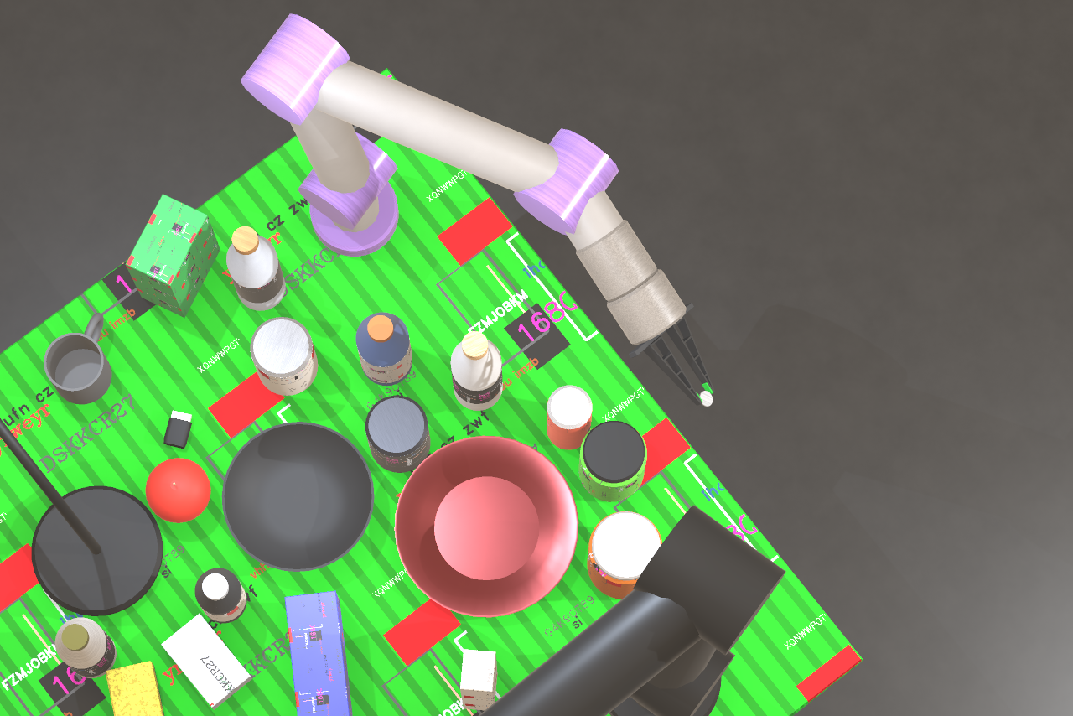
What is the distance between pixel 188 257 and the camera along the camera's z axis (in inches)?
150.59

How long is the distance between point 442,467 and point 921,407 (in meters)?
0.934

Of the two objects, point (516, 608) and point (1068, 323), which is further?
point (1068, 323)

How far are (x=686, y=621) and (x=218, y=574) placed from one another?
664 millimetres

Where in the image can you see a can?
(397,433)

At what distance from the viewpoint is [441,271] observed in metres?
3.974

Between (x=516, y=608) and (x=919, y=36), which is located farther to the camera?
(x=919, y=36)

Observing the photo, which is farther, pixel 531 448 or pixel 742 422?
pixel 742 422

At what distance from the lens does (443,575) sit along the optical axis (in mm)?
3882

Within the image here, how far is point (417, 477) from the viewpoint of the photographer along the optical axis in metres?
3.900

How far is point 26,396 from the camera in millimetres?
3939

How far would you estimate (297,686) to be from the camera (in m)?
3.774

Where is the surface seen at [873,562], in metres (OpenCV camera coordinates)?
(0.471, 0.286, 4.520)

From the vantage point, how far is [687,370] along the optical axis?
180.30 inches

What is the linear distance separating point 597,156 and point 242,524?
0.661m

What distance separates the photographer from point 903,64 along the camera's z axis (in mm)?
4680

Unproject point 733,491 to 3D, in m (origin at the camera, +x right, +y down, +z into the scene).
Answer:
(0.275, 0.187, 4.541)
